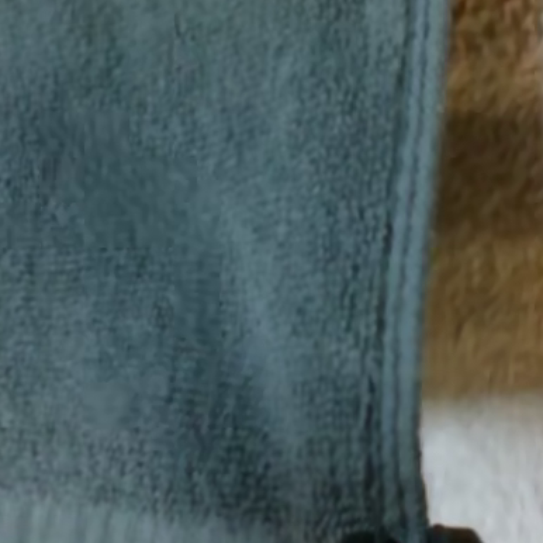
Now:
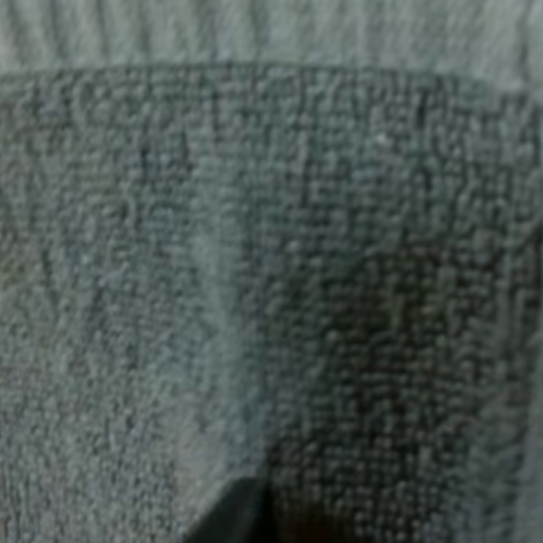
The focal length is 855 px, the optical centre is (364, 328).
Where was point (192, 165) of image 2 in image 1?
out of view
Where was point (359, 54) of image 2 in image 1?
out of view
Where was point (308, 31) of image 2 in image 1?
out of view
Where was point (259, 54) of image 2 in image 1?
out of view
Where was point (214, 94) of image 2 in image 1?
out of view
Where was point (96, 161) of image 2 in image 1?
out of view
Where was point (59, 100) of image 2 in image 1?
out of view
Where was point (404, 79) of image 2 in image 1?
out of view
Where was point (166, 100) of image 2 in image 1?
out of view
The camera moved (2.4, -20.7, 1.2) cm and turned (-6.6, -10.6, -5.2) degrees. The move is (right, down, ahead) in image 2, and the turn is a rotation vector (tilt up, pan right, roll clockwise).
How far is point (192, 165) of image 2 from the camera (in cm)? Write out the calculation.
Match in image 1: out of view, so can't triangulate
Estimated depth ≈ 11.8 cm
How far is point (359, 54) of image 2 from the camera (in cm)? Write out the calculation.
Match in image 1: out of view, so can't triangulate
Estimated depth ≈ 10.3 cm
